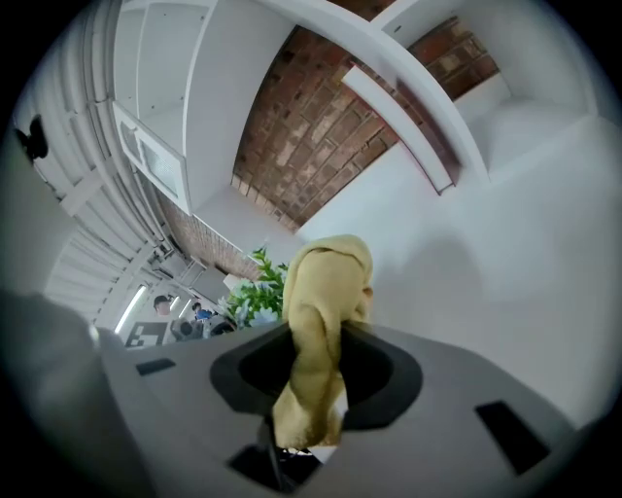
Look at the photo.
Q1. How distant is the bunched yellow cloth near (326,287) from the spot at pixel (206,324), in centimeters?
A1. That's roughly 20.3 centimeters.

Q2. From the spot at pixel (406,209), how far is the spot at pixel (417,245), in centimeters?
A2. Roughly 9.2 centimeters in a straight line.

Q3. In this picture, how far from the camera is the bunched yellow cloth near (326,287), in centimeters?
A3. Around 9.8 centimeters.

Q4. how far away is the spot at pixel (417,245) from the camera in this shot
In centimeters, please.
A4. I'd estimate 20.2 centimeters.

